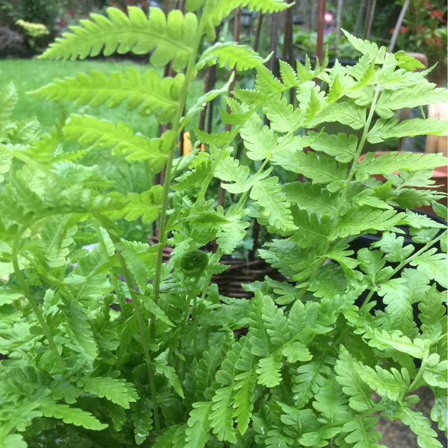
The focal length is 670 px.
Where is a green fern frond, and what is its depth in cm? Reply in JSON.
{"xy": [130, 37], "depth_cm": 49.8}
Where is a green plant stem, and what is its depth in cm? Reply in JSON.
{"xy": [171, 158], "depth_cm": 53.5}
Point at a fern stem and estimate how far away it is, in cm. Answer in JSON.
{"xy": [141, 329], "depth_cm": 58.7}
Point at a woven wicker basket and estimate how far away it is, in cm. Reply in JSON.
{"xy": [234, 273], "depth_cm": 106.9}
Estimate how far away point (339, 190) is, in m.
0.705
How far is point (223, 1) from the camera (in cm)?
50.4
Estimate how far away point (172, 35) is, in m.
0.505
